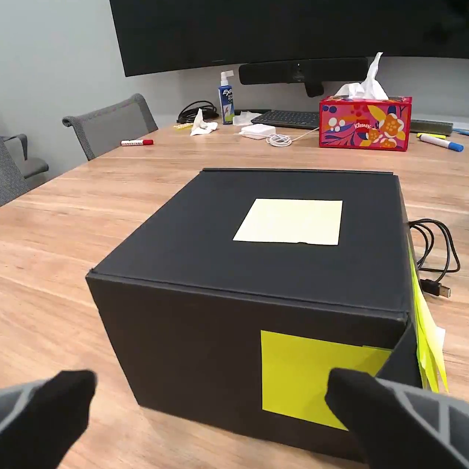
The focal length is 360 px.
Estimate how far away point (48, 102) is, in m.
2.02
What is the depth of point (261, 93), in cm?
143.3
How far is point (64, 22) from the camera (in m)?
1.66
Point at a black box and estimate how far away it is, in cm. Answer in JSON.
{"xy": [195, 303], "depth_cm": 22.7}
